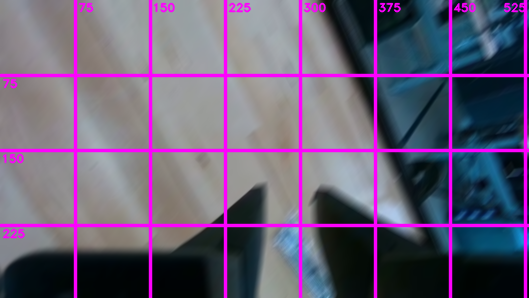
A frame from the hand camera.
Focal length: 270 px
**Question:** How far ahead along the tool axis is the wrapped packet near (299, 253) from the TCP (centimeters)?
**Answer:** 10.6

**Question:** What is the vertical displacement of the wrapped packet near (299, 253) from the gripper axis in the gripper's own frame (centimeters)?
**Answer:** 12.4 down

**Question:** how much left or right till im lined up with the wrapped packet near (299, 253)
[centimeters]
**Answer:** 2.2 to the right

